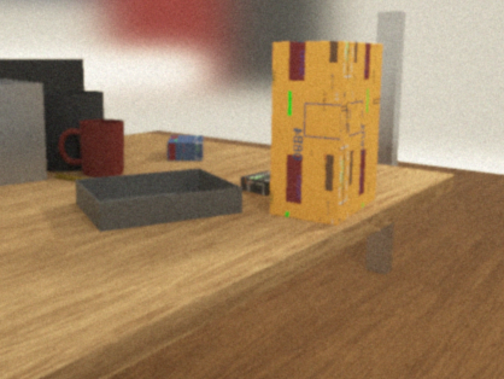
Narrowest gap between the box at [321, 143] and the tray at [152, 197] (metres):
0.04
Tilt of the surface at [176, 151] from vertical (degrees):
0
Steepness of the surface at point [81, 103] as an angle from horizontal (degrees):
90
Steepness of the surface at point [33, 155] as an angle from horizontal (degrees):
90
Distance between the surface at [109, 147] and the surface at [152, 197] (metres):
0.29
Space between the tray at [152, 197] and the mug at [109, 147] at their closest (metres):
0.15
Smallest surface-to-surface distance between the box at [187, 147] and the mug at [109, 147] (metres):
0.12
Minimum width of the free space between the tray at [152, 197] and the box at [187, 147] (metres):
0.24
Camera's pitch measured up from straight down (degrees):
76
